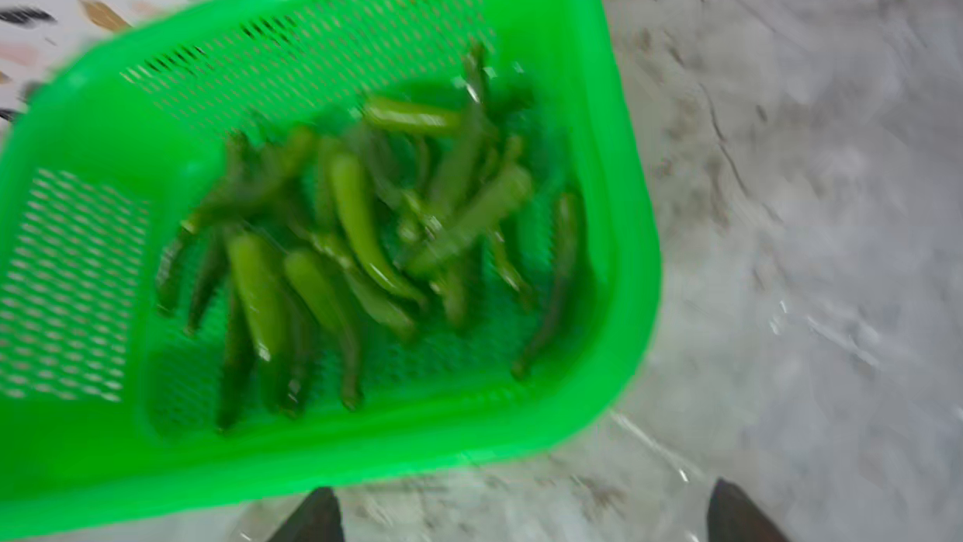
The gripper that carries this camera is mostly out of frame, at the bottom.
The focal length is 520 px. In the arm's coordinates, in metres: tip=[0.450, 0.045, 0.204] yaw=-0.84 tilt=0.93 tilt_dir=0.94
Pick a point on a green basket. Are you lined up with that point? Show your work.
Green basket: pixel (67, 435)
Going straight down, the gripper lands at: (626, 495)
Error right in the picture ~ -0.311 m
Error up in the picture ~ 0.024 m
Picture right, in the arm's axes = (cos(yaw), sin(yaw)) = (cos(-0.84), sin(-0.84)) = (0.667, -0.745)
Picture up, in the arm's axes = (-sin(yaw), cos(yaw)) = (0.745, 0.667)
Move = error right * picture right + error up * picture up = -0.311 * (0.667, -0.745) + 0.024 * (0.745, 0.667) = (-0.190, 0.248) m
Goal = tip + move = (0.450, 0.045) + (-0.190, 0.248) = (0.260, 0.293) m
Length of the move = sqrt((-0.190)**2 + 0.248**2) = 0.312 m
Lined up (within 0.02 m)? 0.312 >= 0.02, so no
